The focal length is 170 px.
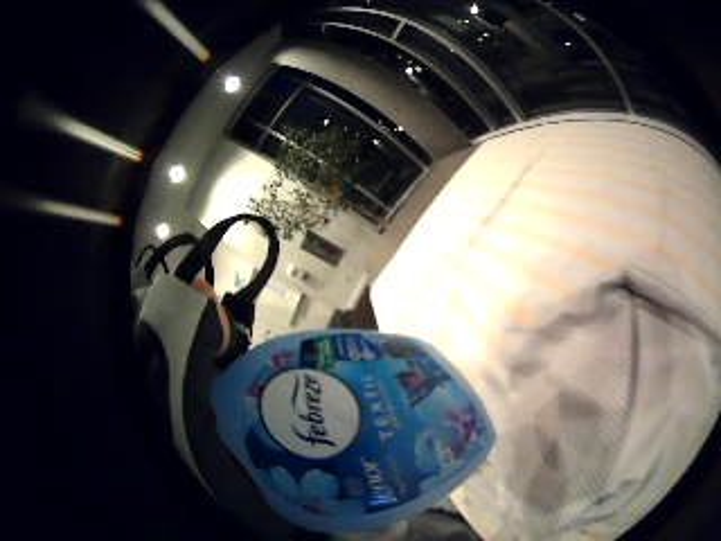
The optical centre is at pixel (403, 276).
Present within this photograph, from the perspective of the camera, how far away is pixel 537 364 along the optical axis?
0.147 metres

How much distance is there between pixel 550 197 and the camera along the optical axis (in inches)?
8.88

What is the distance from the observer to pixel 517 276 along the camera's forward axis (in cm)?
23.0
